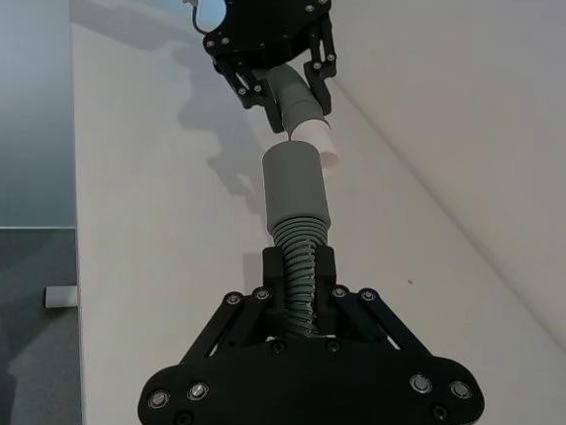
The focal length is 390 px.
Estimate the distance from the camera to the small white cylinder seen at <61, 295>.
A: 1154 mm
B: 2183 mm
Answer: A
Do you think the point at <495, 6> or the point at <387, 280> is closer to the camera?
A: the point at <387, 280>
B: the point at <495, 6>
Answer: A
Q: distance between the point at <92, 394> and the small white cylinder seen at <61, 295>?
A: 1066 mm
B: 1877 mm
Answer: A
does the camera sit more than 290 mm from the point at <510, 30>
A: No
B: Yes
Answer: B
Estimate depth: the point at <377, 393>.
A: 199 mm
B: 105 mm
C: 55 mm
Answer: B
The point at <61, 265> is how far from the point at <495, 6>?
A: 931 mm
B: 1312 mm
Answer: B
